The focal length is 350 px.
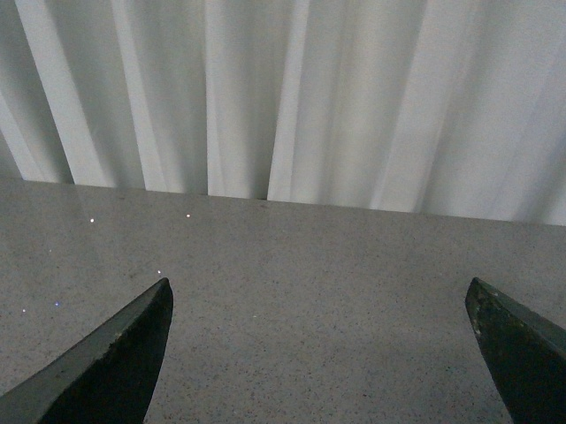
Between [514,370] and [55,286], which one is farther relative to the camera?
[55,286]

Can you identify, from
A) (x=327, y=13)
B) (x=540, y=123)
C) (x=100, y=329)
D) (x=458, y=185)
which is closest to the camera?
(x=100, y=329)

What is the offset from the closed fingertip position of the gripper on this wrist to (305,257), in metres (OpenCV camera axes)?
(0.026, 0.041, 0.444)

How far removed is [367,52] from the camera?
54.3cm

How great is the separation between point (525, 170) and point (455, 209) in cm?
13.1

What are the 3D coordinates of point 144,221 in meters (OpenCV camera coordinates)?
(-0.246, 0.007, 0.626)

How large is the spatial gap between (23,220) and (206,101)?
387 mm

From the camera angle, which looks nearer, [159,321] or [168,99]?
[159,321]

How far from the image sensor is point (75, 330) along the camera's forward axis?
414 millimetres

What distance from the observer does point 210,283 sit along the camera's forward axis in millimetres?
489

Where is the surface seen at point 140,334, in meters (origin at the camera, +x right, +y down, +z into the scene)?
(-0.032, 0.027, 0.080)

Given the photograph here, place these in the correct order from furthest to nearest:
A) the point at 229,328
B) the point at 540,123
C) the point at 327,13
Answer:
1. the point at 540,123
2. the point at 327,13
3. the point at 229,328

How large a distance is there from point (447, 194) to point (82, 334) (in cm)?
62.1

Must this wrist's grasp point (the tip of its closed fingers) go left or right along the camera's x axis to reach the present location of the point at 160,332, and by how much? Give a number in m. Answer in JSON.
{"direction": "left", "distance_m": 0.040}

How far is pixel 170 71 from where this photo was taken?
59.0 centimetres

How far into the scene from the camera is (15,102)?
24.93 inches

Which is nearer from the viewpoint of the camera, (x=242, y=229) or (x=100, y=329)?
(x=100, y=329)

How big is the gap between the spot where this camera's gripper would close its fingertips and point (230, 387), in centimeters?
30.5

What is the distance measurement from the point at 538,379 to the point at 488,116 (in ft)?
1.924

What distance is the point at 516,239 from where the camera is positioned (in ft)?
1.987

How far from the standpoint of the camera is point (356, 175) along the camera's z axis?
66.3 cm

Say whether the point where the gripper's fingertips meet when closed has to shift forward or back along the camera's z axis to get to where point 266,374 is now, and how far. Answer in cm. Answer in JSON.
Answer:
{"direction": "forward", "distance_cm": 27.1}

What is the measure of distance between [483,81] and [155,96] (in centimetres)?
52.4

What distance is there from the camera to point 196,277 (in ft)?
1.638

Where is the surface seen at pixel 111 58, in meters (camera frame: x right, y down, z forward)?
(-0.288, -0.268, 0.590)

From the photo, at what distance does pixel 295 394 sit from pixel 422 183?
17.47 inches

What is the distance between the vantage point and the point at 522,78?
0.515 metres
